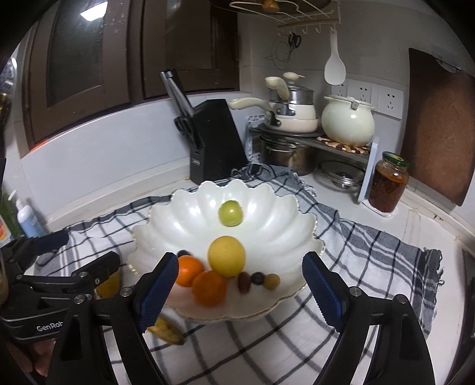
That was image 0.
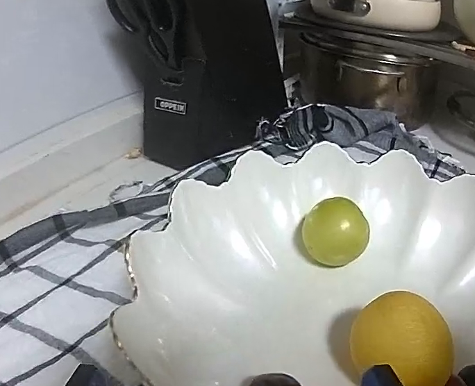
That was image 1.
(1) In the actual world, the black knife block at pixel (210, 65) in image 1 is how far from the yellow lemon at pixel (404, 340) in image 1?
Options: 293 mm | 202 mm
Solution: 293 mm
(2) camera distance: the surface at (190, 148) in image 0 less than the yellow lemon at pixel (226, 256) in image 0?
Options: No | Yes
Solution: No
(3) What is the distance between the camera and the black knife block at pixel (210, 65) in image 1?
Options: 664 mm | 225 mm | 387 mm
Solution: 387 mm
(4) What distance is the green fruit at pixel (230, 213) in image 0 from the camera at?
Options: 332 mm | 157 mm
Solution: 332 mm
